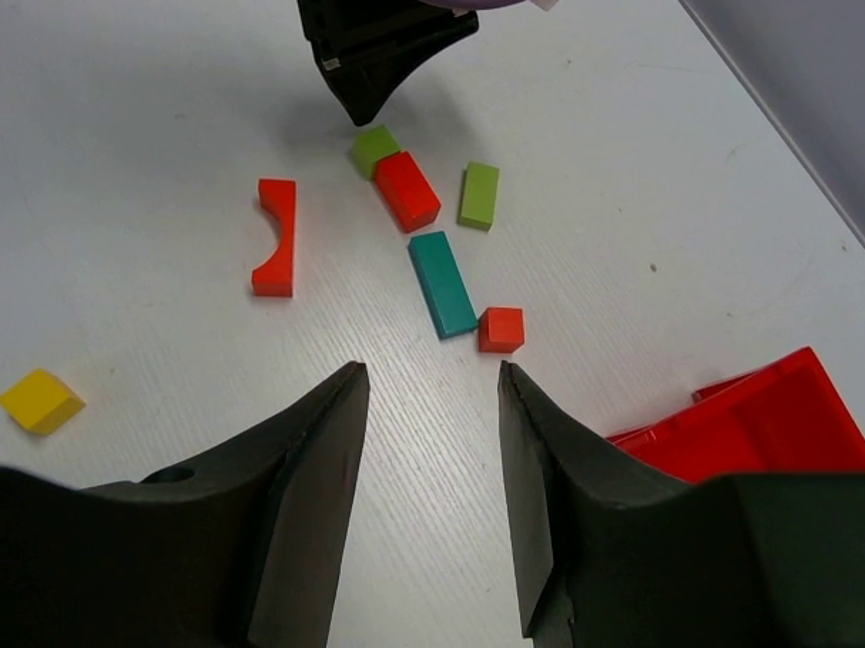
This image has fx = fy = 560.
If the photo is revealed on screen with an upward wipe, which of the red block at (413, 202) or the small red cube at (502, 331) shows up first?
the small red cube

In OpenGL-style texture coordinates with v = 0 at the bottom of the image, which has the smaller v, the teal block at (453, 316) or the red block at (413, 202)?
the teal block

